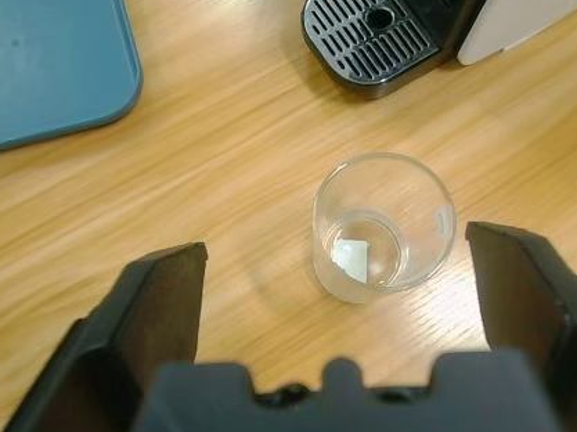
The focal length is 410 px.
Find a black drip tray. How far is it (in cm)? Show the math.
Pixel: (363, 31)
Edges: (324, 62), (403, 2)
Span in pixels = √((403 - 324)² + (62 - 2)²) = 99 px
Real span ≈ 7.1 cm
Distance = focal length · real span / span in pixels = 410 · 7.1 / 99 = 29.4 cm
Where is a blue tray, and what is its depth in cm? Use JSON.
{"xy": [8, 49], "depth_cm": 28.0}
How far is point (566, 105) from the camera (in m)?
0.314
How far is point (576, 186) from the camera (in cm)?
30.3
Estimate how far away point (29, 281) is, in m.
0.257
